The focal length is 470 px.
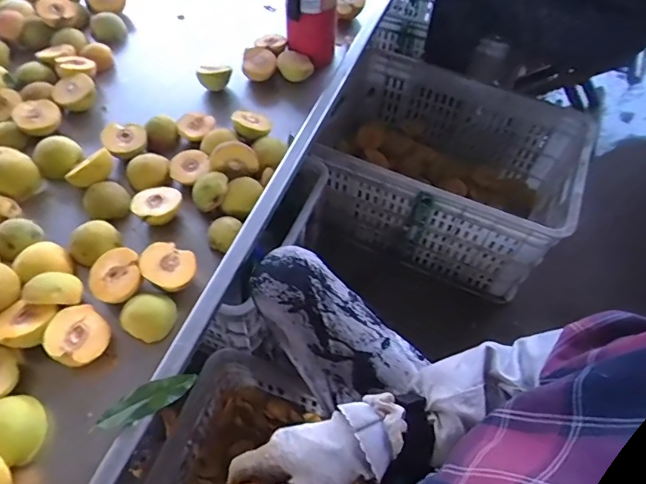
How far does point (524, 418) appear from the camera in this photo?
1.085 ft

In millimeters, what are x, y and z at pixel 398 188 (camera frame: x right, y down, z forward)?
(140, -101, 867)

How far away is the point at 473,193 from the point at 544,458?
91.8cm

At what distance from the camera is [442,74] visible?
1.026m

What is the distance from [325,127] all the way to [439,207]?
1.156 ft

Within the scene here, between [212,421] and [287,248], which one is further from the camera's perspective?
[212,421]

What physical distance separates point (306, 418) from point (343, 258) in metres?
0.471

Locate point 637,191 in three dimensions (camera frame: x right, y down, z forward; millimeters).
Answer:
(804, -131, 1190)

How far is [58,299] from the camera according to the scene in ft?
1.672

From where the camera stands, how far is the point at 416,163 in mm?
1065

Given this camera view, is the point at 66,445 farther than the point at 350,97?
No

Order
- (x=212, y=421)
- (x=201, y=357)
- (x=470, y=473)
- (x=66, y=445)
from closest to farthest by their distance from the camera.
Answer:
(x=470, y=473) → (x=66, y=445) → (x=212, y=421) → (x=201, y=357)

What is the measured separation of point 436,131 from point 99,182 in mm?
814

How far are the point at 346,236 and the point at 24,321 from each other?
684mm

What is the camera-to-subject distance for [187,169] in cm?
64.6

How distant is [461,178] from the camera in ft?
3.676

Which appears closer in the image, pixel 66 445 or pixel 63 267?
pixel 66 445

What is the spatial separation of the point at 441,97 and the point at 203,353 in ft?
2.514

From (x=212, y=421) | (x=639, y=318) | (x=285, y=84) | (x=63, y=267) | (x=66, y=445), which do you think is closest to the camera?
(x=639, y=318)

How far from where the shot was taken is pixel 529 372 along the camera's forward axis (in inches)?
15.98

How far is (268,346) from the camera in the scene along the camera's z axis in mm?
607

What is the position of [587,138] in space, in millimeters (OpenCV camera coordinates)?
(588, -230, 1035)

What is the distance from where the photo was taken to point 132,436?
43.6 cm
